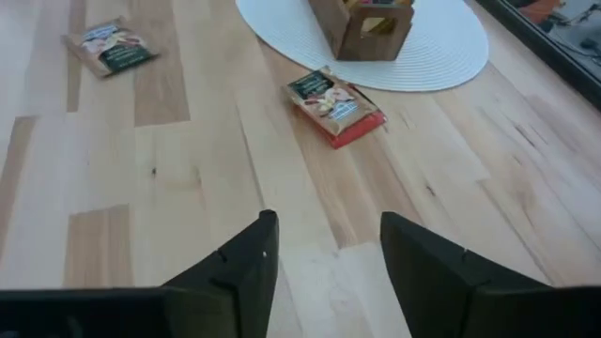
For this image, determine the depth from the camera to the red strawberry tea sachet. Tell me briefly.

Roughly 28.9 cm from the viewpoint.

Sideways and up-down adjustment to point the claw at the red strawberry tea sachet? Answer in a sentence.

That's 3.0 cm to the right and 0.2 cm up.

